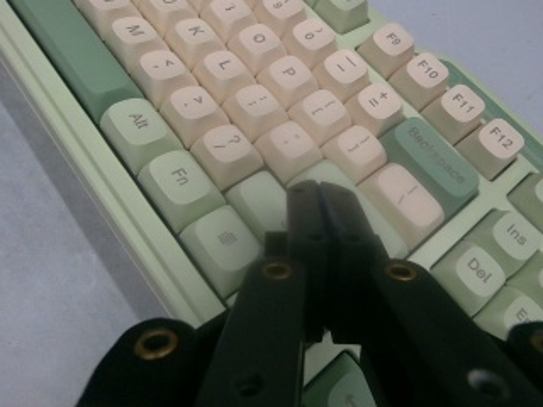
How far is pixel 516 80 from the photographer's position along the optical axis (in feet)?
0.71

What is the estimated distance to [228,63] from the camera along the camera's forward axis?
0.13 m

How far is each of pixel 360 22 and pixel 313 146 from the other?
74 mm

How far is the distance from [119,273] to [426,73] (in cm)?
13.3

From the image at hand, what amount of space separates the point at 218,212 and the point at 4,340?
0.07 meters

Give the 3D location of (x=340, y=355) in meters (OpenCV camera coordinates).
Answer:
(0.017, 0.038, 0.091)

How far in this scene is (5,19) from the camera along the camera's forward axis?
13.4 cm

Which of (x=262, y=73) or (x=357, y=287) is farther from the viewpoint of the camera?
(x=262, y=73)

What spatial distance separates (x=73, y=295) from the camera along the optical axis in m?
0.12

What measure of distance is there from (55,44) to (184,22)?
4.4 cm

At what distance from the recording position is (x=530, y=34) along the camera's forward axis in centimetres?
24.6

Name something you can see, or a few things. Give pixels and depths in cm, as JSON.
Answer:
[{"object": "Backspace key", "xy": [435, 155], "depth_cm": 12.6}]

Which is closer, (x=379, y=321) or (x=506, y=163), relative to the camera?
(x=379, y=321)

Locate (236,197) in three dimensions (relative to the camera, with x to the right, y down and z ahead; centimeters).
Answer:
(-1.0, -0.2, 11.1)

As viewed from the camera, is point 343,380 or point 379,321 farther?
point 343,380

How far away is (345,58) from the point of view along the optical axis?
139mm

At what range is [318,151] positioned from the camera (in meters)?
0.12

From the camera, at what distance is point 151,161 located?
11.0cm
